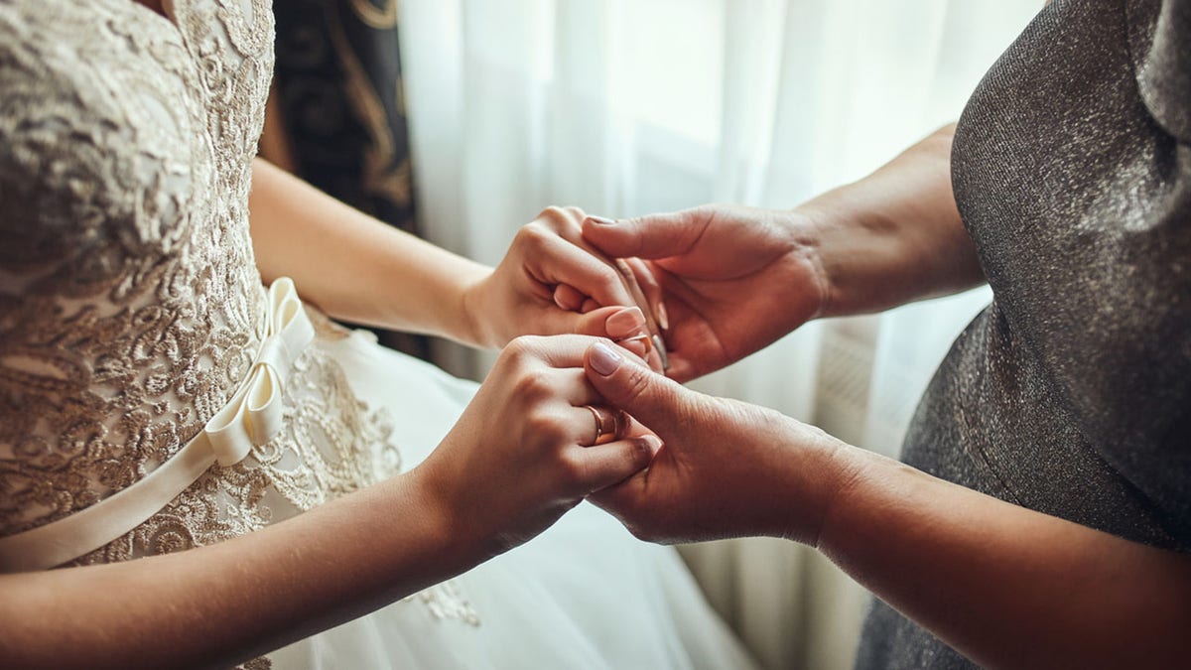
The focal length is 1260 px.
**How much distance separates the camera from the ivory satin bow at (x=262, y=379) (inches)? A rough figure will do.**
26

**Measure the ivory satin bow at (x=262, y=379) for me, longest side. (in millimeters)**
100

